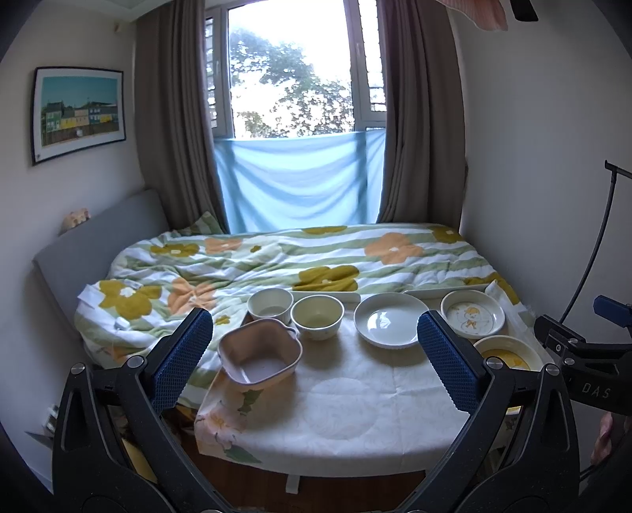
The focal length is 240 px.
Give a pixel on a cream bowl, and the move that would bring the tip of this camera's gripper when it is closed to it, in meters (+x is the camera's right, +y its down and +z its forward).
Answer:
[316, 315], offset (0.003, 0.141, 0.434)

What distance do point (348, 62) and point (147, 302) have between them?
1.838m

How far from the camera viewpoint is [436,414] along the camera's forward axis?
321 millimetres

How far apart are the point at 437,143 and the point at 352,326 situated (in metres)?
1.340

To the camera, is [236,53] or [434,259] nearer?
[434,259]

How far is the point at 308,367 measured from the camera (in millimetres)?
465

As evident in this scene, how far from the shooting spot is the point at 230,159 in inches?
61.95

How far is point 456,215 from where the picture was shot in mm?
1472

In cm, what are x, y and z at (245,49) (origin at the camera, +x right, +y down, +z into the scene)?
(-50.1, -137.6, 126.0)

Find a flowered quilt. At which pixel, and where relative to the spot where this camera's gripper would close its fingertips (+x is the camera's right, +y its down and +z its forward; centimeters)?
[284, 259], offset (-16.1, 5.3, 109.5)

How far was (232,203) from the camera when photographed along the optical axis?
1.722 m

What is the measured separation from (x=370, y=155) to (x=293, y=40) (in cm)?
102.5

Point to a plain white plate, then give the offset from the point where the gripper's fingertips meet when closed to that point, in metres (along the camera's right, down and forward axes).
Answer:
(389, 324), offset (0.183, 0.170, 0.429)

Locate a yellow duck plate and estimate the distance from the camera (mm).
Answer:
(507, 354), 393 mm

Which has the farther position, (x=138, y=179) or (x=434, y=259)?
(x=138, y=179)

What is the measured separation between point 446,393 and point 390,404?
120 millimetres

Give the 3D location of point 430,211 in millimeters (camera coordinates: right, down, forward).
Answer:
(809, -219, 1576)

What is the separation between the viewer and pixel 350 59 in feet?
4.302

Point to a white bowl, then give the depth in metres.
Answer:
(269,303), 0.608 metres

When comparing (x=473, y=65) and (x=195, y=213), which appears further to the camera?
(x=195, y=213)

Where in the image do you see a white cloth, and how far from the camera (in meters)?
[340,399], 0.384 meters

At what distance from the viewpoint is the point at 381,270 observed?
1.087 meters

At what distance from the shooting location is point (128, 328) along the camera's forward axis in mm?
649
